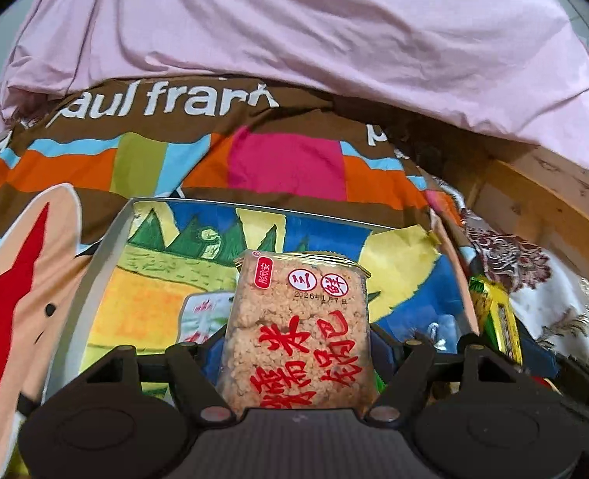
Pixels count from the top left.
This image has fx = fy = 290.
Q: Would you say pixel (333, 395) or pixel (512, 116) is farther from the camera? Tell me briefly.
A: I think pixel (512, 116).
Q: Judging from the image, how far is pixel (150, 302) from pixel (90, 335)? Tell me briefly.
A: Close to 65 mm.
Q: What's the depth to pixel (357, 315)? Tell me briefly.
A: I'd estimate 127 mm.
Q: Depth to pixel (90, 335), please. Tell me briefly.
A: The camera is 189 mm from pixel (90, 335).
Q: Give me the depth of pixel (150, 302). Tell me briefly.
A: About 228 mm from the camera.
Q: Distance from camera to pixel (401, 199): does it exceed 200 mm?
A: yes
